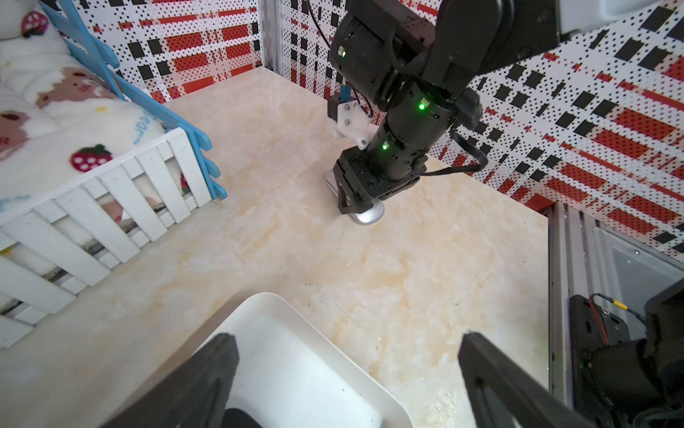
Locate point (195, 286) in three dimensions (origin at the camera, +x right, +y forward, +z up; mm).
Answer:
(-166, 266, -79)

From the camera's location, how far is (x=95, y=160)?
0.767ft

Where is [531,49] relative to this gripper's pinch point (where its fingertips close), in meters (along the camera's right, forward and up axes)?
(0.109, 0.045, 0.139)

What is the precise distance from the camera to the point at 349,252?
32.9 cm

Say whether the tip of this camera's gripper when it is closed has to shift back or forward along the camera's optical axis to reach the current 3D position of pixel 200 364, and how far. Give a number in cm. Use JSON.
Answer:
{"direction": "back", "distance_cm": 2.0}

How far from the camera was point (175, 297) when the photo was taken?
0.842 ft

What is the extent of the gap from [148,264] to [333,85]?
538 mm

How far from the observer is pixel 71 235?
21.0 centimetres

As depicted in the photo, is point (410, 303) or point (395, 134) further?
point (410, 303)

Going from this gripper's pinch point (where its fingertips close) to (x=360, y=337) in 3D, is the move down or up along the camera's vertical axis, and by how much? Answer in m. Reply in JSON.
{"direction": "down", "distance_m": 0.081}

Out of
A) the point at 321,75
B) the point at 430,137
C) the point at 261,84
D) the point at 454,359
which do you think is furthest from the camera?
the point at 321,75

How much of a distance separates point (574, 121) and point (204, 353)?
0.579 meters

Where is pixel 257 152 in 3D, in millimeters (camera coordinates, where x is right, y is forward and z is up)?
(-149, 412, 95)

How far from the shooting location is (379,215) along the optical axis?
363 millimetres

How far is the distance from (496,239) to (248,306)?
0.382 m

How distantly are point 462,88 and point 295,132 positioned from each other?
1.142 feet

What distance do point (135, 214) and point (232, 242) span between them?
0.100m

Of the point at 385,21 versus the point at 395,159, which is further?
the point at 395,159

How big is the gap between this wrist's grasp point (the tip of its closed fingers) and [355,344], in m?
0.187

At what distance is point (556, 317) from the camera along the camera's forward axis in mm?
324

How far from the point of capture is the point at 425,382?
0.252 meters

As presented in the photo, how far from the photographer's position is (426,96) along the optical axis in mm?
193

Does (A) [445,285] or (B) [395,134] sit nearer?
(B) [395,134]

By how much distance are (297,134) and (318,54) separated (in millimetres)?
263

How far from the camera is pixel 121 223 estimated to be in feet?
0.799

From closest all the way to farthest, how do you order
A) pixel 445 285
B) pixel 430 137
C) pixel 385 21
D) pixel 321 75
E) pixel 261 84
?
pixel 385 21
pixel 430 137
pixel 445 285
pixel 261 84
pixel 321 75

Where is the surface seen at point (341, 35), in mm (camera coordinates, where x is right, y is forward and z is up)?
(-3, 206, 141)
